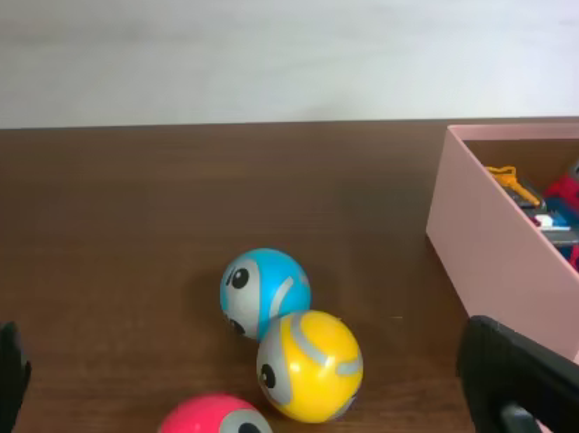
Prompt: Does moving the yellow ball seen at 309,353 rightward, as the camera sees it, eat into the gap between it and the red ball seen at 212,412? Answer in JSON.
Response: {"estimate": "no"}

Prompt: If the red ball seen at 212,412 had been mistakenly moved to exactly where the yellow ball seen at 309,353 is, which way would it need to go back in the image, left or right? Answer in JSON.
Response: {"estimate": "left"}

Prompt: If y coordinates were measured upward from the bottom edge of the photo, which of the red ball seen at 212,412 or the blue ball seen at 265,287 would have the larger y? Answer in JSON.
Response: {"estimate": "the blue ball"}

